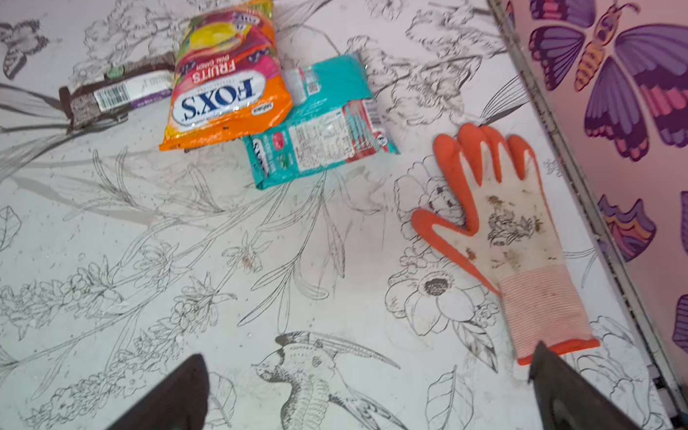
Estimate the real-world distance between the dark brown bar at x=113, y=95 and the teal packet at x=320, y=128. Use a full sentence.

Measured in 3D, the distance from the dark brown bar at x=113, y=95 to the teal packet at x=320, y=128 is 22.2 centimetres.

Find the depth of the surface at x=475, y=274. Use a full sentence.

From the lens, the surface at x=475, y=274 is about 30.1 centimetres away.

How far away from the viewer does the surface at x=63, y=112 sit? Use a full sentence.

The depth of the surface at x=63, y=112 is 37.7 centimetres.

Measure the surface at x=304, y=388 to the surface at x=163, y=131, straight line. Use a full sentence.

The estimated distance from the surface at x=163, y=131 to the surface at x=304, y=388 is 28.4 centimetres.

